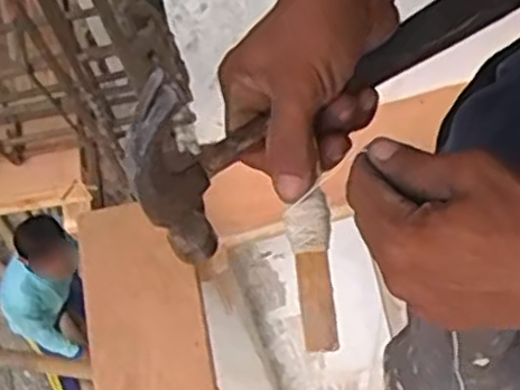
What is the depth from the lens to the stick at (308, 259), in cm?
41.2
